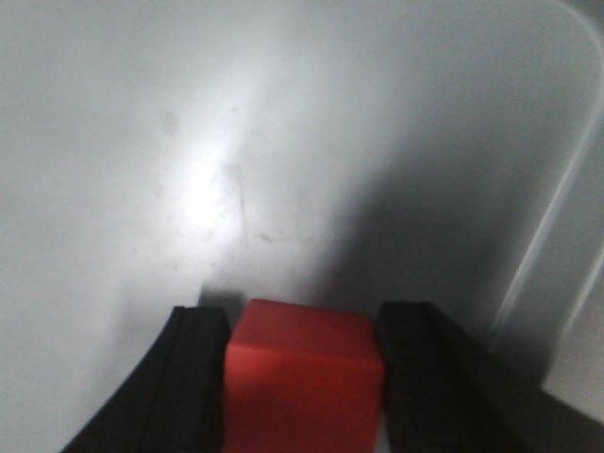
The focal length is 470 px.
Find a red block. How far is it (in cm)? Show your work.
Pixel: (305, 365)
Edges: (224, 376), (383, 378)
Size in the image = √((383 − 224)² + (378 − 376)²) = 159 px
Actual size ≈ 3.3 cm
Distance from the camera = focal length × actual size / size in the image = 470 × 3.3 / 159 = 9.8 cm
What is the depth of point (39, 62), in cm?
14.2
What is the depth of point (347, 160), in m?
0.139
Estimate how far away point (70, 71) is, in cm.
14.2
